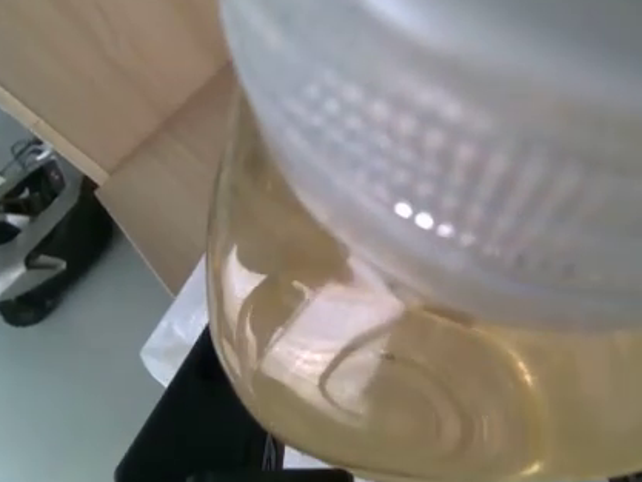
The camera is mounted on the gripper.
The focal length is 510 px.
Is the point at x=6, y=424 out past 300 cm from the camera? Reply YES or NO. NO
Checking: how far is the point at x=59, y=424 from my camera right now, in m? about 1.529 m
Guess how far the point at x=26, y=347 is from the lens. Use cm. about 177.1 cm
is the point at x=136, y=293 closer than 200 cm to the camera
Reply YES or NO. YES
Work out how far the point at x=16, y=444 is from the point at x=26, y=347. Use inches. about 13.2 in
